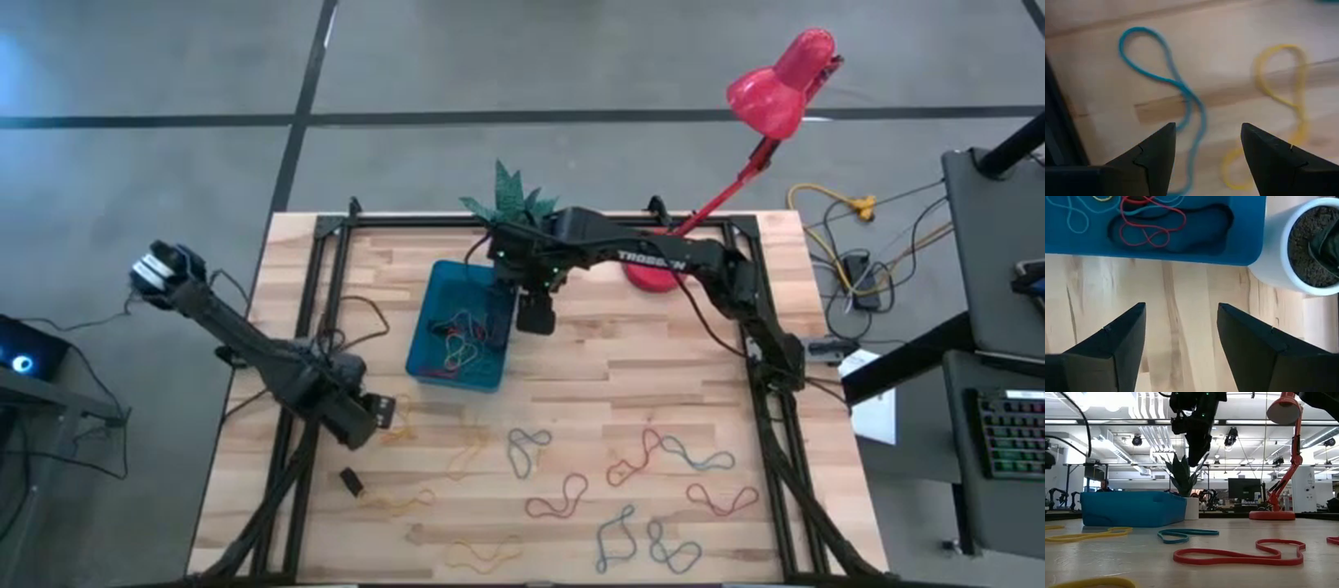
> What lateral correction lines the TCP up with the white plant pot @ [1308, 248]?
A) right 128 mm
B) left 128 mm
A
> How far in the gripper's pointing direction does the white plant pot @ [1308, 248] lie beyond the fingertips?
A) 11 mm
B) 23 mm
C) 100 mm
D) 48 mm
C
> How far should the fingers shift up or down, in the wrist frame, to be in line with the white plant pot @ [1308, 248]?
up 15 mm
